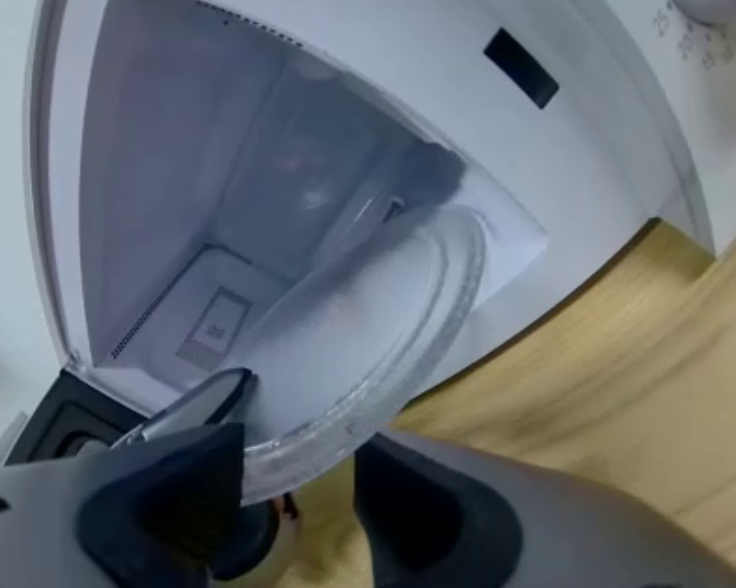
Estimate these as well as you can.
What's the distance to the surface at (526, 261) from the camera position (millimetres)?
Roughly 108 mm.

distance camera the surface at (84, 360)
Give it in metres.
Looks like 0.163 m.

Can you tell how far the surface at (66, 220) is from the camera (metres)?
Approximately 0.084 m.

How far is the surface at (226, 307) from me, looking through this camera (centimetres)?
Somewhere near 34.9 cm.

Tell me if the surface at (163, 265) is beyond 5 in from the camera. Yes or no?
Yes

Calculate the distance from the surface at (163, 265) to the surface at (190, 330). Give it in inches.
Around 3.4 in.

